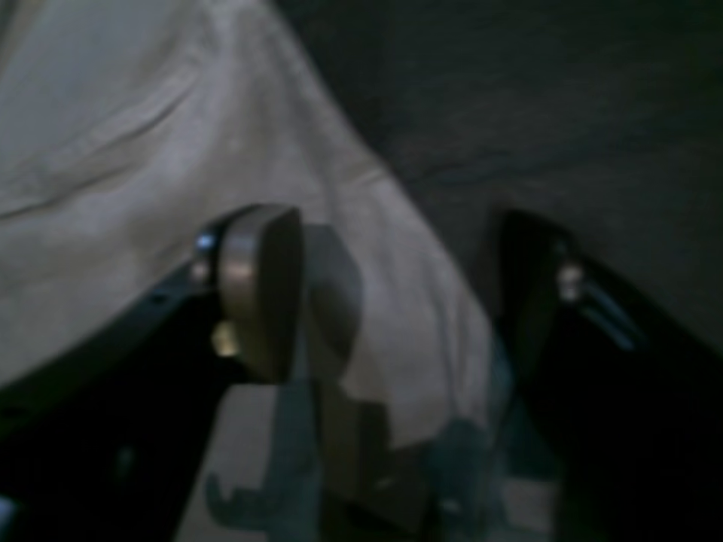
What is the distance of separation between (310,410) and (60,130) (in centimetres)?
12.5

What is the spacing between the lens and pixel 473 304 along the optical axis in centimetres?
10.7

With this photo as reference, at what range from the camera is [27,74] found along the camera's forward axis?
6.71 inches

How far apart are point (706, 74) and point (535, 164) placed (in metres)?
0.050

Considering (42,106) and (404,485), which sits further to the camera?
(42,106)

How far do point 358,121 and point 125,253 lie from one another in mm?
84

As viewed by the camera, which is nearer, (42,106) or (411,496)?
(411,496)

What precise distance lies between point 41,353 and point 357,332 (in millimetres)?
114

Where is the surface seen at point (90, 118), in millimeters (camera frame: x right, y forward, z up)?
(-88, 142, 50)

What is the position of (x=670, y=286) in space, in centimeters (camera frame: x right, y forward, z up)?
(8.3, 10.4, -0.4)

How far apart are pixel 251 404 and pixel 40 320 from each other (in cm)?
8.5

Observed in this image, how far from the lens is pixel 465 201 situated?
121mm

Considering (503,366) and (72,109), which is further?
(72,109)

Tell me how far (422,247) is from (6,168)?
0.149 metres

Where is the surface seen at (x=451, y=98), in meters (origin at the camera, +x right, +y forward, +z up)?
(0.027, 0.122, 0.052)

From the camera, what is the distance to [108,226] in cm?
13.8

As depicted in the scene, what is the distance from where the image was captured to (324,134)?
0.122 m

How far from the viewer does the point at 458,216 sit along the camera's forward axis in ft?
0.397

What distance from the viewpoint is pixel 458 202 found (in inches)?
4.77

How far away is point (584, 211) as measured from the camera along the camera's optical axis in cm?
11.1

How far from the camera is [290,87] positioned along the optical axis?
125 mm
